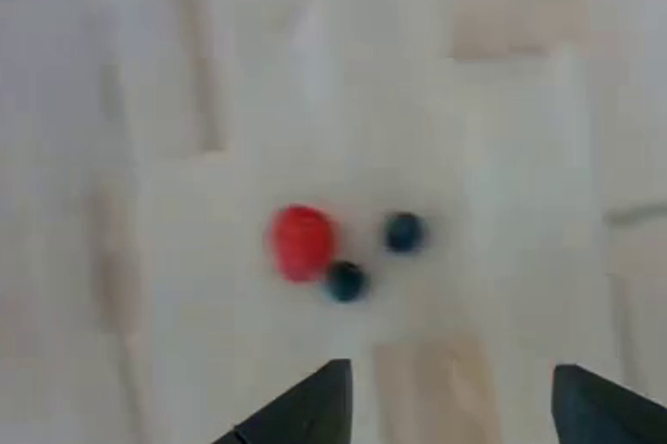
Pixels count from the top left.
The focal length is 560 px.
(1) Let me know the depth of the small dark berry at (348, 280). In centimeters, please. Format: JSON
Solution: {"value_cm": 19.4}
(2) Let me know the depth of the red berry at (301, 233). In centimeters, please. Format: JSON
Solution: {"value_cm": 18.9}
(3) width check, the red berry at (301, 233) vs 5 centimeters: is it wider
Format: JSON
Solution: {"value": false}
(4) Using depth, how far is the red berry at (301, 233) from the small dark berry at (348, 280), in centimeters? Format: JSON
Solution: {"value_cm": 2.3}
